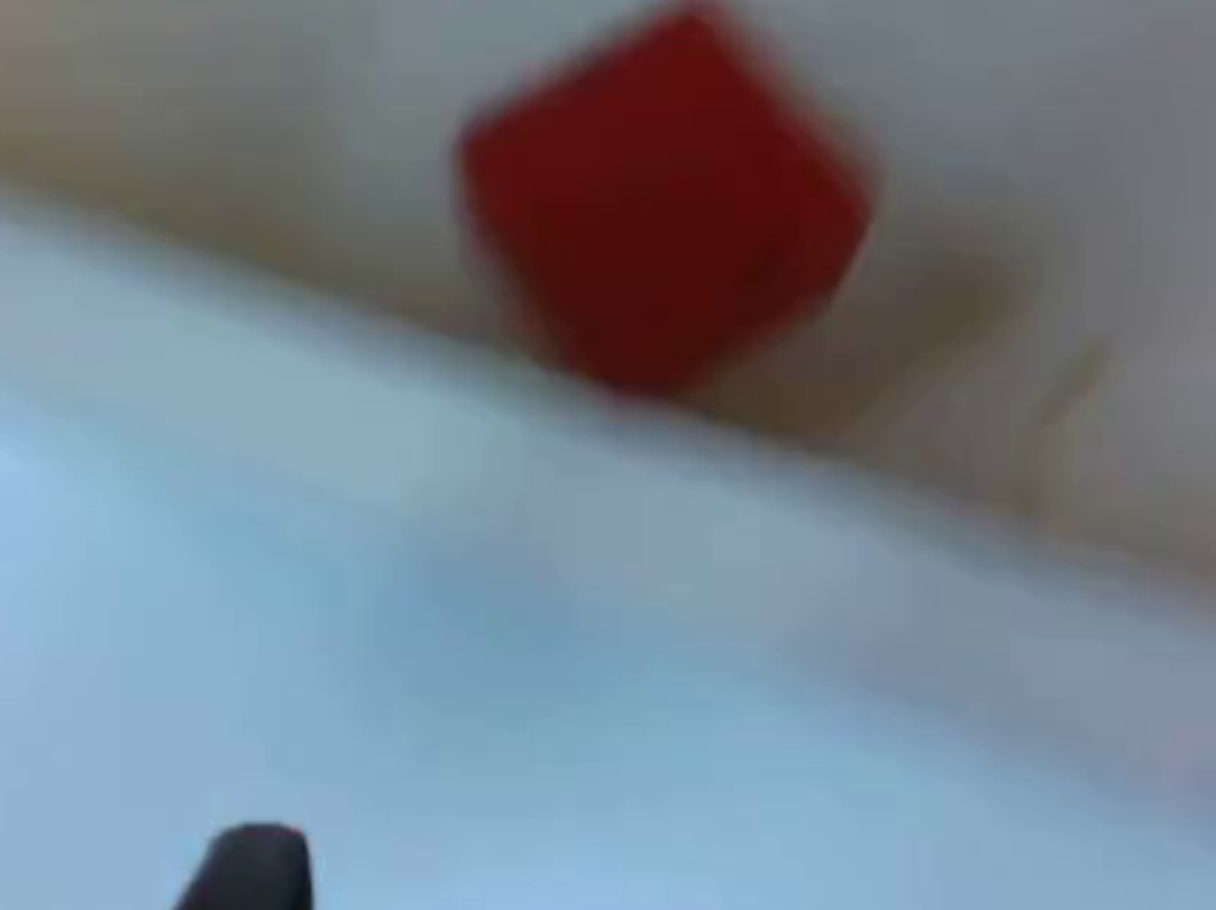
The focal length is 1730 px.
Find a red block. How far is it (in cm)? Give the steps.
Position in the image: (663, 198)
Endpoints: (519, 298), (807, 112)
Apparent span = √((807 - 519)² + (298 - 112)²) = 343 px
True span ≈ 5.6 cm
Distance = focal length · true span / apparent span = 1730 · 5.6 / 343 = 28.2 cm
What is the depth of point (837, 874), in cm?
30.0
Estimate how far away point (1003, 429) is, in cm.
31.2
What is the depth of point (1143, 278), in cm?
31.4
